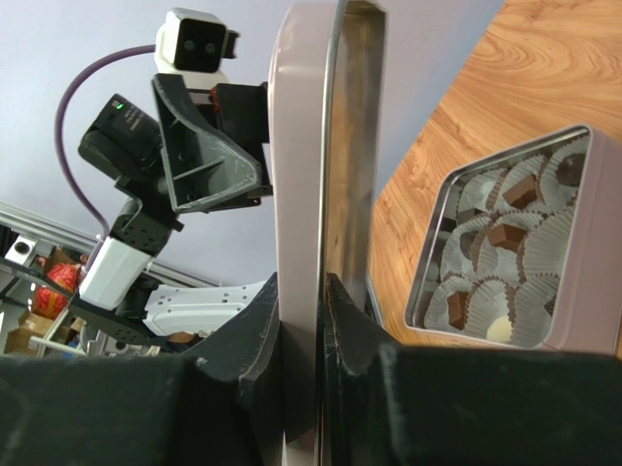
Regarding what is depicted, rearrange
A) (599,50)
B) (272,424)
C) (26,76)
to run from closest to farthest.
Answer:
(272,424)
(599,50)
(26,76)

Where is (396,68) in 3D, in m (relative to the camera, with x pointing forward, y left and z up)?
(0.722, -0.148, 0.284)

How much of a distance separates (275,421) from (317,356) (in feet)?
0.06

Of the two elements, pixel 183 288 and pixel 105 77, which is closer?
pixel 183 288

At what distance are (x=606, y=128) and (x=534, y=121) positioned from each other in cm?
9.7

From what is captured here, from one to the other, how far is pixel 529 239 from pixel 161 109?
12.21 inches

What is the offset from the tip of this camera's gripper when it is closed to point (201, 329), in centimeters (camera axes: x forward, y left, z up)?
(44.0, 15.1, -12.1)

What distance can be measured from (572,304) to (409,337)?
253 millimetres

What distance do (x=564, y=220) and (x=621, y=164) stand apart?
0.05m

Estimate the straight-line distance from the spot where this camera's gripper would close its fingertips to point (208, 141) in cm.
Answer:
16.5

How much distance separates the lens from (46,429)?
0.03m

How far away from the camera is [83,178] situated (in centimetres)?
80.1

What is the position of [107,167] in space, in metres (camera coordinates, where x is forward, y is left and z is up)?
(0.380, 0.188, 0.061)

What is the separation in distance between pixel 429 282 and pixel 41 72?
0.73 metres

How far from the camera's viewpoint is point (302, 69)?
3.37 inches

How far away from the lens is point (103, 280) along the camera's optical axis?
20.40 inches

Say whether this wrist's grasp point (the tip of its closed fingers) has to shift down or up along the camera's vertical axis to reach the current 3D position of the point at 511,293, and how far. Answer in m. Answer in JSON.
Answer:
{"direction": "down", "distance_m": 0.034}

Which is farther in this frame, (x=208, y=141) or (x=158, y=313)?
(x=158, y=313)

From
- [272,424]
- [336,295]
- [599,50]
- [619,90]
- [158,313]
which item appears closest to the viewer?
[272,424]

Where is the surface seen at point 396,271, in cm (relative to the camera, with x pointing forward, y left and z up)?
(60.6, -12.4, -5.6)

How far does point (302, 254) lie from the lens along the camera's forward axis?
0.10 m

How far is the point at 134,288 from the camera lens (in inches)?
23.58

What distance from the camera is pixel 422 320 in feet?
1.47

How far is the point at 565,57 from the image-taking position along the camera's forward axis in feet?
1.48

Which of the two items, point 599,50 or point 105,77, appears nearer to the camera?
point 599,50

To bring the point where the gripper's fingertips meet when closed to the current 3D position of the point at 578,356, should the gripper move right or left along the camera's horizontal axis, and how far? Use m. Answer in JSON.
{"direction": "right", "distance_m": 0.025}

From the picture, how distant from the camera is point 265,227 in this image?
0.87 meters
